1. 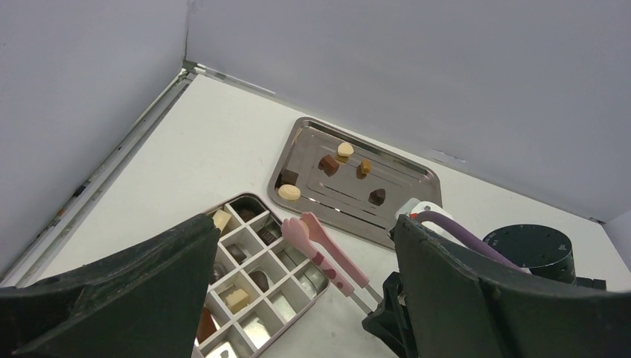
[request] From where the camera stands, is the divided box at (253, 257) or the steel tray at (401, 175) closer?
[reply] divided box
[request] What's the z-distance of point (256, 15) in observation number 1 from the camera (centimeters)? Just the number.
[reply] 64.2
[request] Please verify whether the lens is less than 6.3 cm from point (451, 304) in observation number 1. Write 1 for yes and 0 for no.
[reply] 0
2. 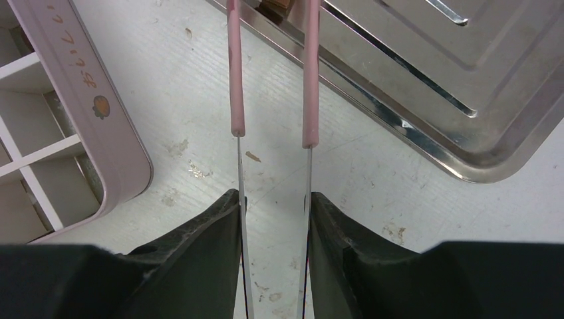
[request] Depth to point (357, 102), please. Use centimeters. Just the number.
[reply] 20.1
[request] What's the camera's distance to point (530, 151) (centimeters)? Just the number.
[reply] 20.1
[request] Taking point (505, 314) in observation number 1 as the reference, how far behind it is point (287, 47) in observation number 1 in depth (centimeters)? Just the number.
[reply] 61.8
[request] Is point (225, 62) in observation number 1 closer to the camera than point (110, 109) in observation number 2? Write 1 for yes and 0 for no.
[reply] 0
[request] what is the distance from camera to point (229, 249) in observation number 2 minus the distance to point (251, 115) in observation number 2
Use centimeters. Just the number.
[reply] -10.3
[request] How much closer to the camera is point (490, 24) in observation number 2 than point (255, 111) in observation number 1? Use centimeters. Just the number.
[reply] 49.2
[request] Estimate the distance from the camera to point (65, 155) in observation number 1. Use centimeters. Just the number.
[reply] 44.8
